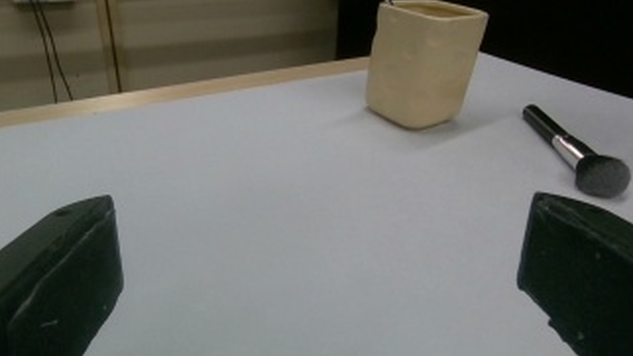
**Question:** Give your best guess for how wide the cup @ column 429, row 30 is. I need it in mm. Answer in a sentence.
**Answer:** To grasp the cup @ column 429, row 30, the gripper must open about 96 mm.

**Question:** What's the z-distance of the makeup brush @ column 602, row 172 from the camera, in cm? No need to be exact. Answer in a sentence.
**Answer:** The distance between the lens and the makeup brush @ column 602, row 172 is 33 cm.

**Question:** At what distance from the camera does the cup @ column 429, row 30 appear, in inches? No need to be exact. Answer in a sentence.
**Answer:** Measured from the camera, the cup @ column 429, row 30 is 15 in away.

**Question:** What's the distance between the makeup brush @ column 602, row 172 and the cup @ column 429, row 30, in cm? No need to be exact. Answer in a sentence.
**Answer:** The direct distance between the makeup brush @ column 602, row 172 and the cup @ column 429, row 30 works out to 18 cm.

